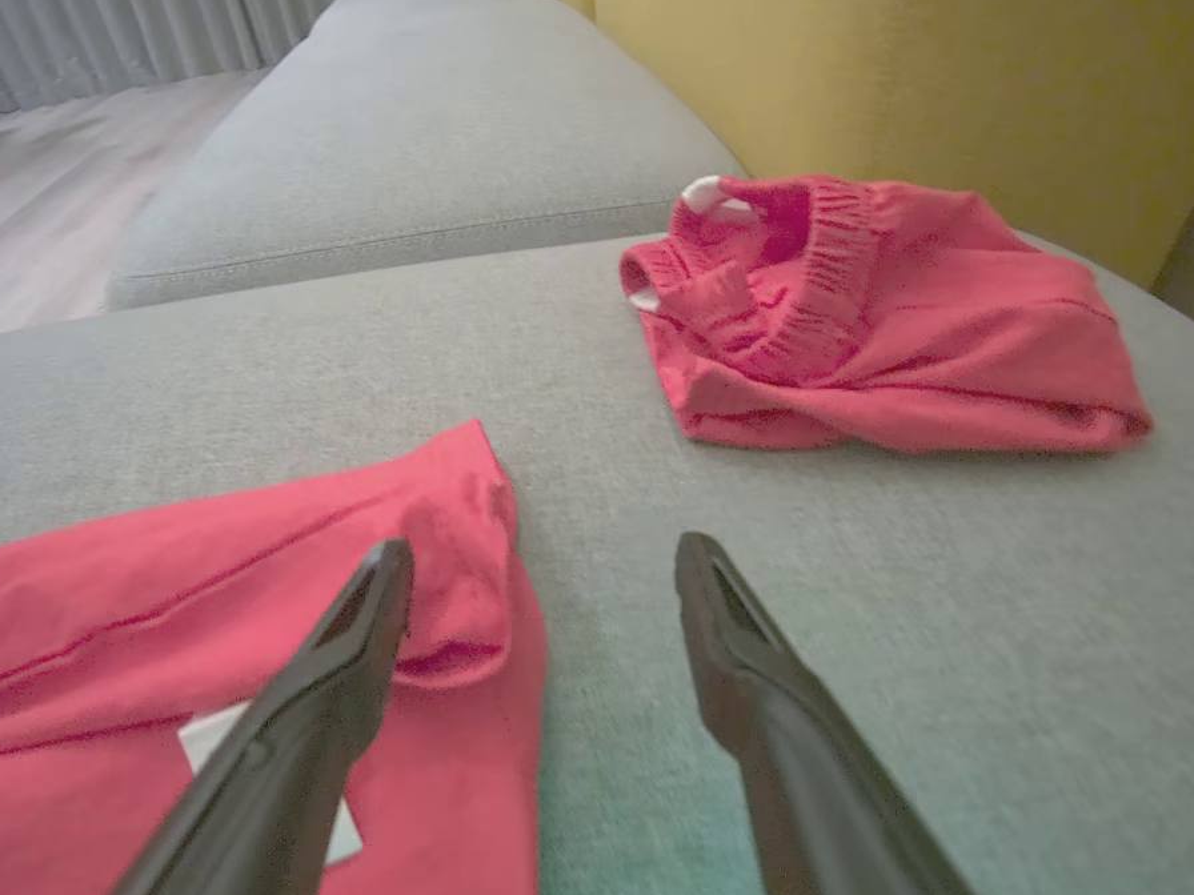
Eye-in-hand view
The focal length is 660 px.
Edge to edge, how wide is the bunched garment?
8.0 cm
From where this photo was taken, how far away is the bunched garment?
20.7 cm
